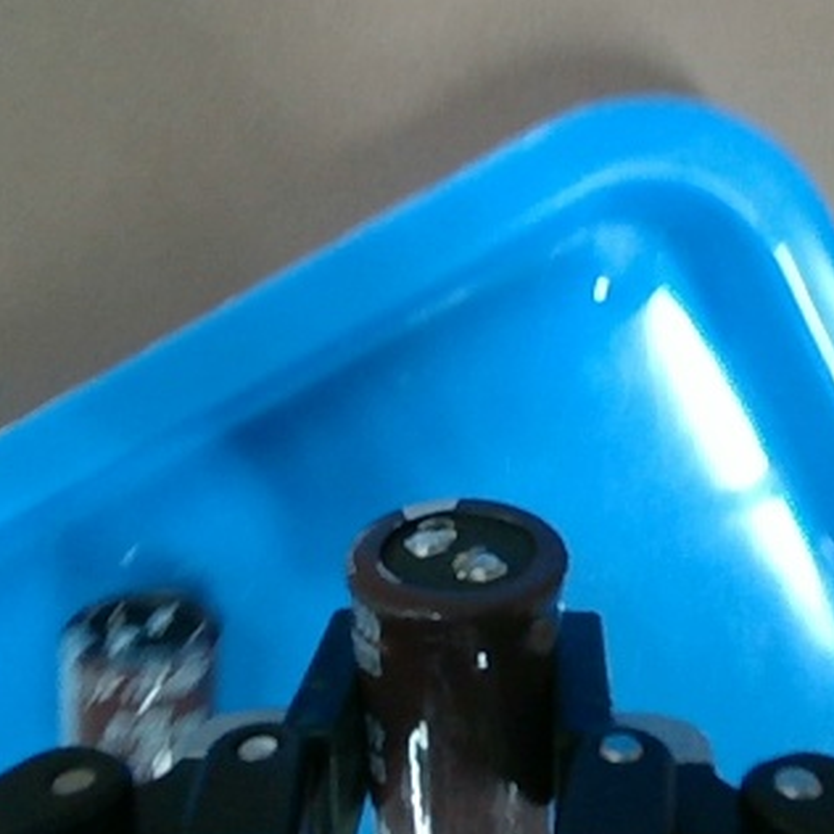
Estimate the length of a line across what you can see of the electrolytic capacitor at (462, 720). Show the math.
Physical size ≈ 2.4 cm
Opposite edges: (368, 720), (550, 720)
Size in pixels = 550 − 368 = 182 px
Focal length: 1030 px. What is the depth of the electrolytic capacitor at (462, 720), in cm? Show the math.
Distance from the camera = focal length × physical size ÷ size in pixels = 1030 × 2.4 ÷ 182 = 13.6 cm
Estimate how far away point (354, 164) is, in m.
0.199
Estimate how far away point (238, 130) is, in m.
0.196
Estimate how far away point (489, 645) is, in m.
0.125
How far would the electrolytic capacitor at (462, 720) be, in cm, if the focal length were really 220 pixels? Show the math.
Distance from the camera = focal length × physical size ÷ size in pixels = 220 × 2.4 ÷ 182 = 2.9 cm
